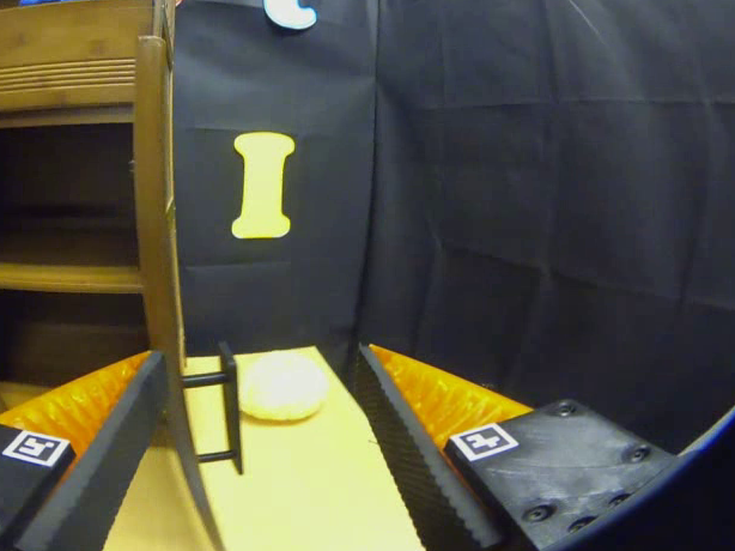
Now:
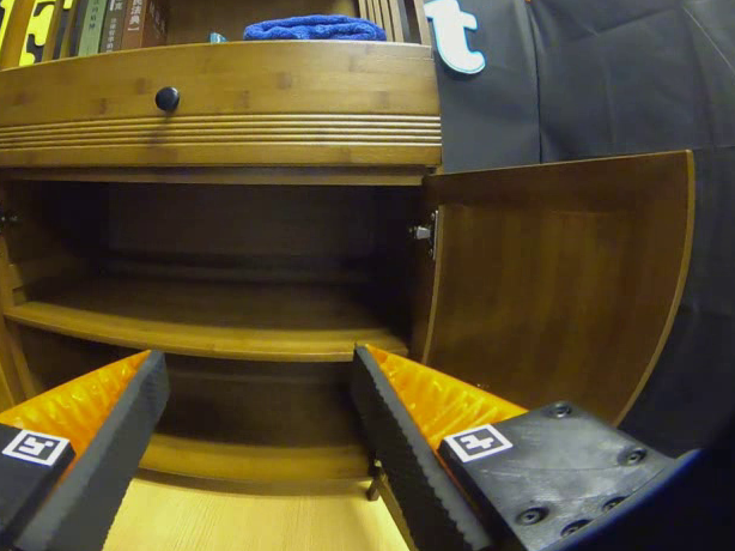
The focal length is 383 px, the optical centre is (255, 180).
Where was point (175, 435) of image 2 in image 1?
[4, 379]
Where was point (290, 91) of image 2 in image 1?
[25, 47]
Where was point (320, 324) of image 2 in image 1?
[85, 262]
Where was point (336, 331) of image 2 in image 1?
[94, 267]
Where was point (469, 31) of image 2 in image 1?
out of view
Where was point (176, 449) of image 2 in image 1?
[3, 392]
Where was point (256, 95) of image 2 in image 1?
out of view
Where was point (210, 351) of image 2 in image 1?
out of view
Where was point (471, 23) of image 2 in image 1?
out of view
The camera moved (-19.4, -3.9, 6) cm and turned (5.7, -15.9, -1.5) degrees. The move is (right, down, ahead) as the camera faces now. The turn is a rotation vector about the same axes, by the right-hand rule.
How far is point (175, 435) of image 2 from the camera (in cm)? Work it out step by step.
Match in image 1: (4, 379)
Lens distortion: too large to triangulate
Depth by eye ≈ 53.8 cm
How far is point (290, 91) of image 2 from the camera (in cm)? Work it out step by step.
Match in image 1: (25, 47)
Lens distortion: too large to triangulate
Depth by eye ≈ 39.0 cm
